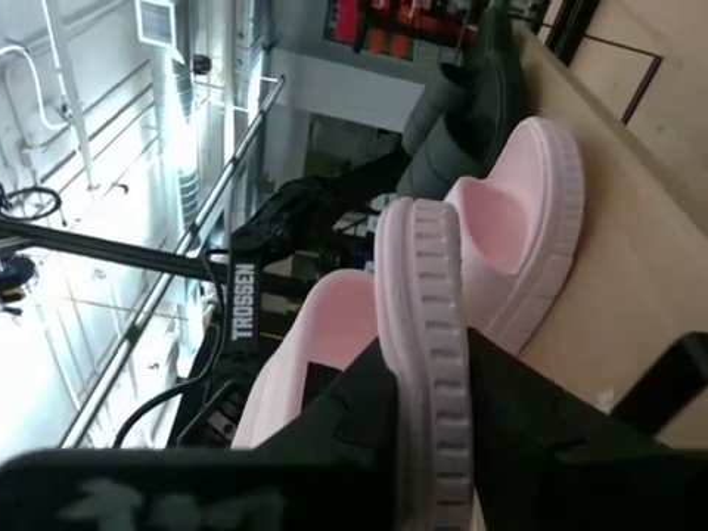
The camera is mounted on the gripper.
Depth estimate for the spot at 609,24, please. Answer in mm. 551 mm
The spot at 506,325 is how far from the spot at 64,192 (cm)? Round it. 397 cm
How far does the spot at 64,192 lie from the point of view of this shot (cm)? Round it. 352 cm
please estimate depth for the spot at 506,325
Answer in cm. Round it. 23 cm
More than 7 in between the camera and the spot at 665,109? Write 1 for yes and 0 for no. 1
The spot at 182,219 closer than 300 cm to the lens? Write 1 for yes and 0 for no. 0
